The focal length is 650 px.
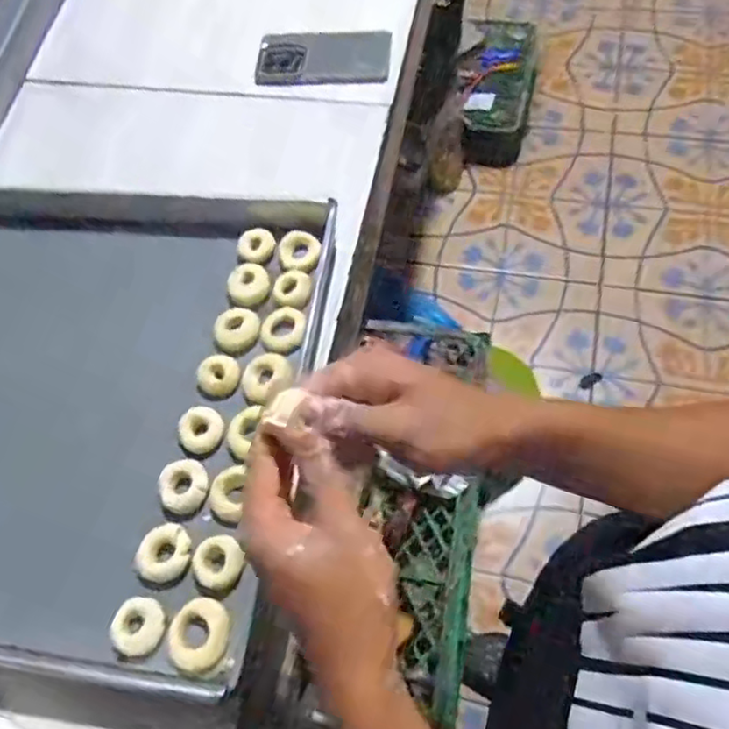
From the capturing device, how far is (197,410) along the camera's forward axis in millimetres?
611

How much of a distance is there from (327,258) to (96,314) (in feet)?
0.938

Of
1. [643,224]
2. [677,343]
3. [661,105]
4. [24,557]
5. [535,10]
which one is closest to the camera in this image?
[24,557]

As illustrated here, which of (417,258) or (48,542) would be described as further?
(417,258)

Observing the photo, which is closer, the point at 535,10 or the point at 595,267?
the point at 595,267

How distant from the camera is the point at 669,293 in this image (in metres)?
1.701

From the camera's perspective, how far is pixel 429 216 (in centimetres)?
181.1

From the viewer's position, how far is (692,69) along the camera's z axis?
2.049m

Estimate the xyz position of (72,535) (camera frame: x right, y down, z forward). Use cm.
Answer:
(-33.0, 19.4, 73.9)

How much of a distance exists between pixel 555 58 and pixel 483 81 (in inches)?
12.75

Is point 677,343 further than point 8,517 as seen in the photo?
Yes

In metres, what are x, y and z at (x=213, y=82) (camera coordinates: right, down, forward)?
(-0.388, -0.722, 1.677)

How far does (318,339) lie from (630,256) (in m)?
1.384

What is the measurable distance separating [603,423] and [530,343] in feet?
4.281

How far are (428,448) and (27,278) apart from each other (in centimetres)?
56.9

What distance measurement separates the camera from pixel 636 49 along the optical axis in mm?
2096

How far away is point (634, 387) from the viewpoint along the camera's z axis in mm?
1591

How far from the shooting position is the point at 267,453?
1.207 feet

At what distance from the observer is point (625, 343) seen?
5.361 feet

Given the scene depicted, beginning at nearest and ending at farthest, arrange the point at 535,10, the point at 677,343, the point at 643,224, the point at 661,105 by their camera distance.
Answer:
the point at 677,343
the point at 643,224
the point at 661,105
the point at 535,10

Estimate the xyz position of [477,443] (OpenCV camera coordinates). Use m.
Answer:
(0.066, 0.046, 0.380)

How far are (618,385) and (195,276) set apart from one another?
3.913 feet

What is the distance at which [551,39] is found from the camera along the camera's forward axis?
2.149m
